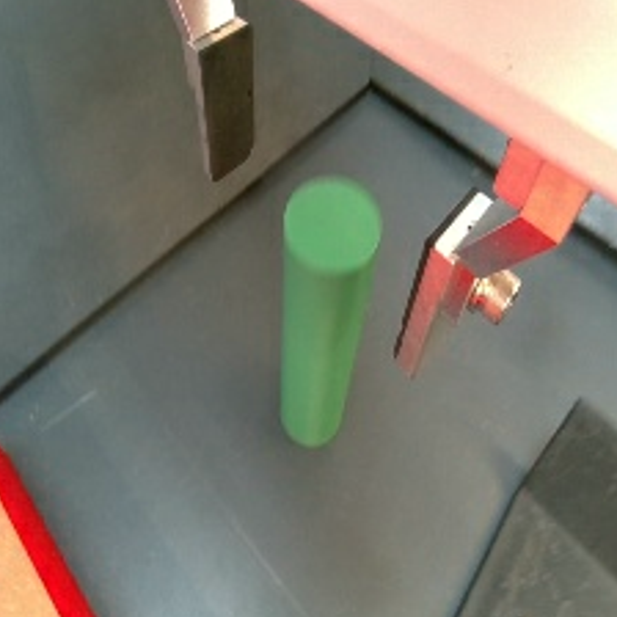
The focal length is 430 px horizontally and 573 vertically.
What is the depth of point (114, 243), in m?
0.243
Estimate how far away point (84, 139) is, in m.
0.231
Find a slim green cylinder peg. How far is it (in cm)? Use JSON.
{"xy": [331, 227], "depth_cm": 14.2}
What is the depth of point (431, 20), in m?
0.071
